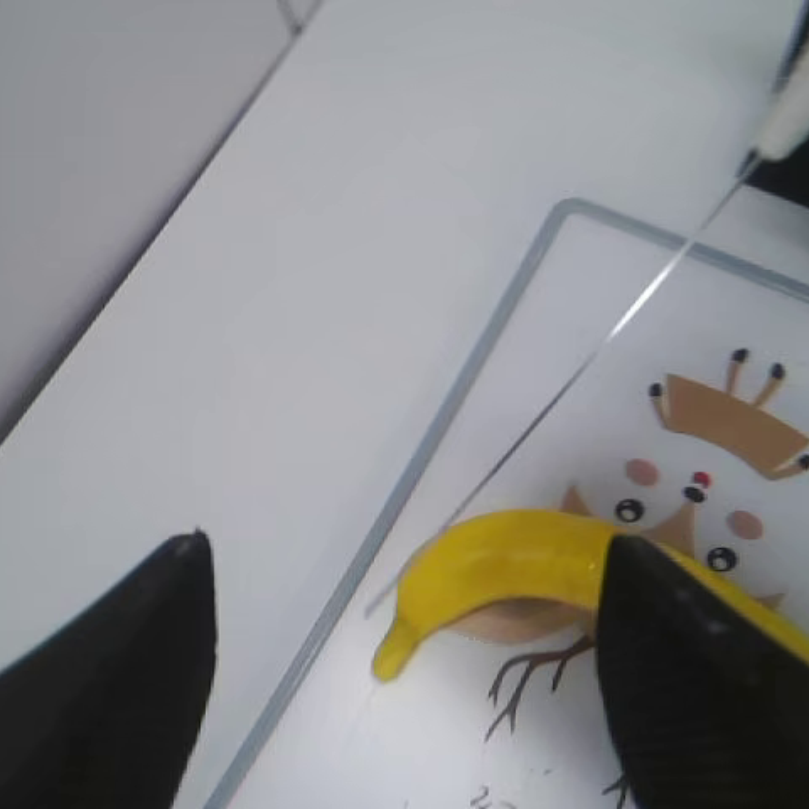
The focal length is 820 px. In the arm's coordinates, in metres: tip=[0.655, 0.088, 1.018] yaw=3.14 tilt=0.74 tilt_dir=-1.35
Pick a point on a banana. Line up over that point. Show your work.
Banana: at (503, 555)
Where the gripper would land: (505, 660)
Gap right in the image ~ 0.003 m
Gap up in the image ~ 0.036 m
Image right, in the arm's axes = (cos(yaw), sin(yaw)) = (cos(3.14), sin(3.14)) = (-1.000, 0.002)
Image up, in the arm's axes = (-sin(yaw), cos(yaw)) = (-0.002, -1.000)
Move = gap right * image right + gap up * image up = 0.003 * (-1.000, 0.002) + 0.036 * (-0.002, -1.000) = (-0.003, -0.036) m
New position = tip + move = (0.655, 0.088) + (-0.003, -0.036) = (0.652, 0.052) m
Distance to move = sqrt((-0.003)**2 + (-0.036)**2) = 0.036 m
Lined up before the move (within 0.02 m)? 0.036 >= 0.02, so no
